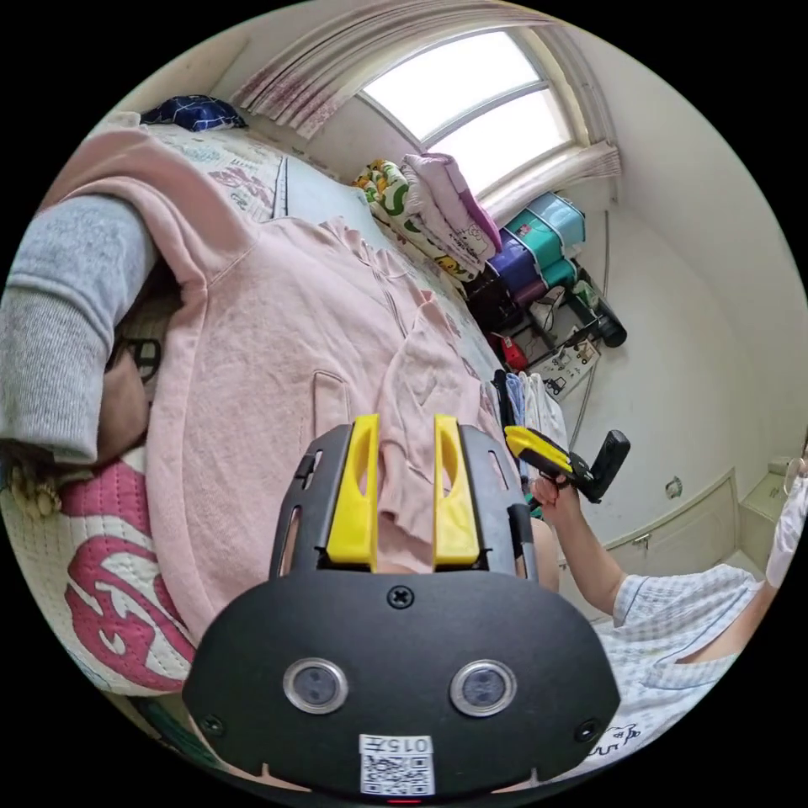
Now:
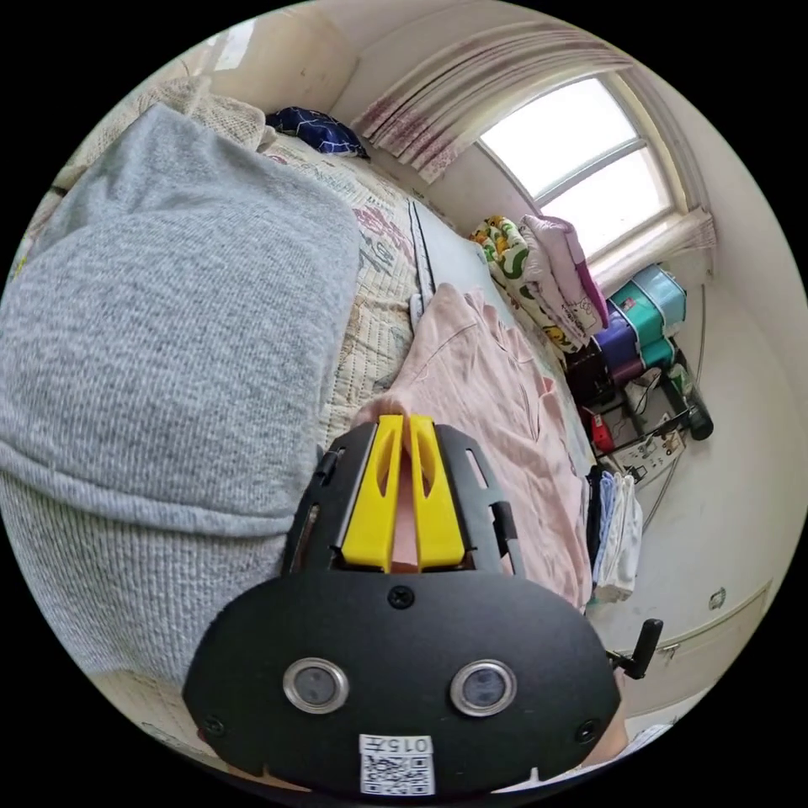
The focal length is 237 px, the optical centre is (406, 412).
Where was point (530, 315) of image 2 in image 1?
[419, 248]
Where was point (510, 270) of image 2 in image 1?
[392, 207]
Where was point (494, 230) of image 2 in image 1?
[376, 173]
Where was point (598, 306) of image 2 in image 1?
[487, 231]
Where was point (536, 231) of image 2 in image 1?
[416, 167]
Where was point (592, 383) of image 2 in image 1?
[497, 308]
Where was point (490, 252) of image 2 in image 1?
[371, 194]
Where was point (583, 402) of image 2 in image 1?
[491, 328]
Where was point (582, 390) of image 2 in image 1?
[488, 316]
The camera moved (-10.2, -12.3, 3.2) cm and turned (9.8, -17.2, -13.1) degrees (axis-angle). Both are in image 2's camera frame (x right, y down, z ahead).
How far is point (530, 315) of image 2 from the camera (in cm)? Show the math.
Match in image 1: (419, 248)
Lens distortion: too large to triangulate
Depth by eye ≈ 139.0 cm
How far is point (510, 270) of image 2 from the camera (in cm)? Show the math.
Match in image 1: (392, 207)
Lens distortion: too large to triangulate
Depth by eye ≈ 117.5 cm
